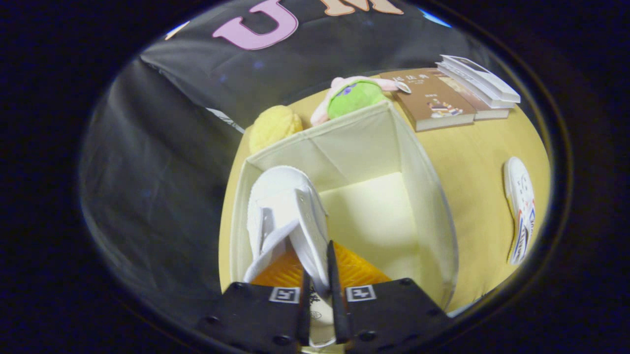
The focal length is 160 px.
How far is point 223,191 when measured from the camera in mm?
647

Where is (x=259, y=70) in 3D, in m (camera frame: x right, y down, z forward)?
(-0.248, -0.540, 0.477)

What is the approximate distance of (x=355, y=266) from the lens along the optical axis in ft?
0.318

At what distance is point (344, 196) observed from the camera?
1.020 ft

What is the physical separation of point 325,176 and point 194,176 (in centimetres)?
59.8

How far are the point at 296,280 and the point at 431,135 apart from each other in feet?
1.167

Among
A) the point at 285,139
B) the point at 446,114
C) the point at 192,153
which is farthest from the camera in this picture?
the point at 192,153

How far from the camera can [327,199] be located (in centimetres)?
32.6

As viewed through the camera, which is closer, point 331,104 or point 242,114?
point 331,104

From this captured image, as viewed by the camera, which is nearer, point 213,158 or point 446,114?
point 446,114

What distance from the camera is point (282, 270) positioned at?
0.091 metres

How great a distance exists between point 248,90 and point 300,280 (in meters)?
0.792

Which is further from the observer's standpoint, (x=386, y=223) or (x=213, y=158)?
(x=213, y=158)

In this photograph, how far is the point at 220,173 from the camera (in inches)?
25.92

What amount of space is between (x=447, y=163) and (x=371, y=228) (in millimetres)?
201

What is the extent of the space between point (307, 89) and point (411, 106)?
0.495 m

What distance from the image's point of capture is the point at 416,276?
7.45 inches

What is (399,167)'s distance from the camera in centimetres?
25.5

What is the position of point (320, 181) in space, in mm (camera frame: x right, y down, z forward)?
(3, -4, 288)

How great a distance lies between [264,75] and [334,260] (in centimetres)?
75.0

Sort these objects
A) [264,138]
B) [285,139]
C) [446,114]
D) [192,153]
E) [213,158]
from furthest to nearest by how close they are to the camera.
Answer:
[213,158] → [192,153] → [264,138] → [446,114] → [285,139]

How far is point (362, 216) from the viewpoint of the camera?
0.281 meters

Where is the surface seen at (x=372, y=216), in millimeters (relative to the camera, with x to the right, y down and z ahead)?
(96, 68, 270)
